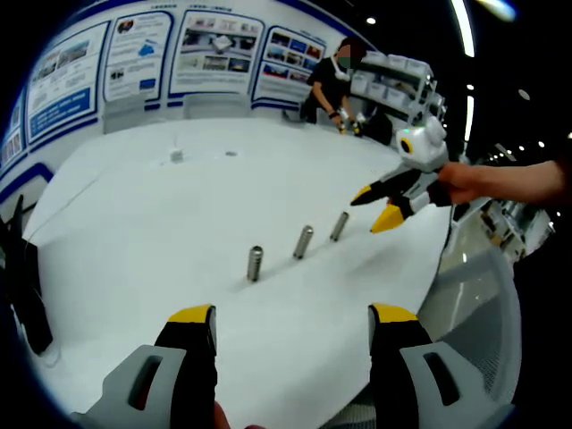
Query: How far does point [303, 216] lie from the point of view of this shot?
A: 36.5 cm
B: 57.4 cm
Result: A
Query: Tell me how far into the scene point [270, 68] sits, measured from the camera.
A: 295.5 cm
B: 177.6 cm
Result: B
Query: Determine whether point [224, 340] or point [385, 233] is closer to the camera.
A: point [224, 340]
B: point [385, 233]
Result: A
